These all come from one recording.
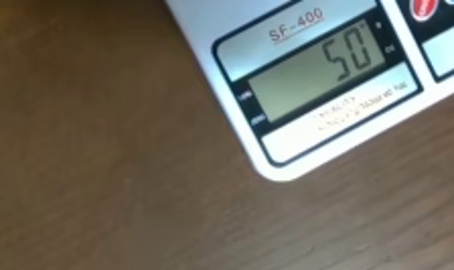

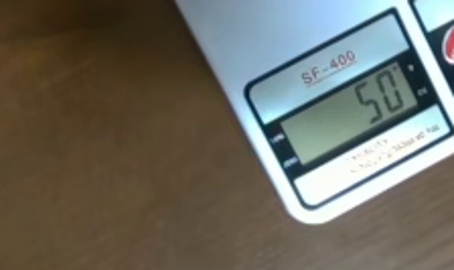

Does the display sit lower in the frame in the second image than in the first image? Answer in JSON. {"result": "yes"}
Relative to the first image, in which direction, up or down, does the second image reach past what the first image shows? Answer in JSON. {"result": "up"}
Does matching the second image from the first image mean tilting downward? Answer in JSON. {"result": "no"}
